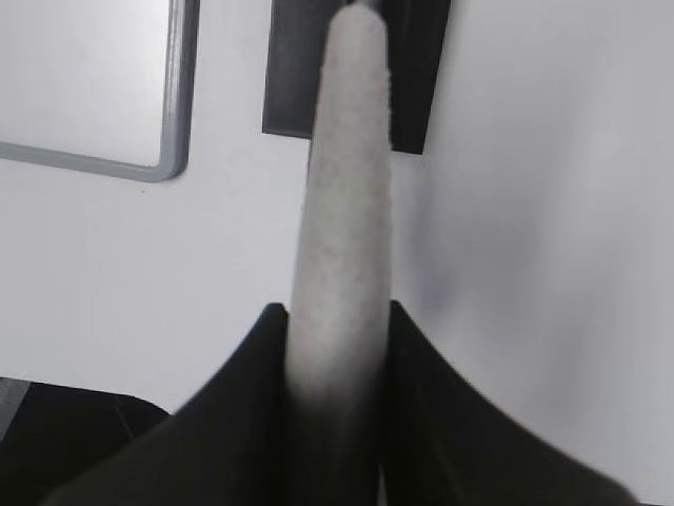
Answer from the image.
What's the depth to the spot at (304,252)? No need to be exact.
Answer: 10 cm
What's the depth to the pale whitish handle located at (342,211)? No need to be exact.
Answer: 10 cm
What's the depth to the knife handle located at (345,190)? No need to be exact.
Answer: 10 cm
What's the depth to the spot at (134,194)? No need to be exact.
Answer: 26 cm
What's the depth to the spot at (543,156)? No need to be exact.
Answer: 25 cm
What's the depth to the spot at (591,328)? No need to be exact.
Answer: 28 cm
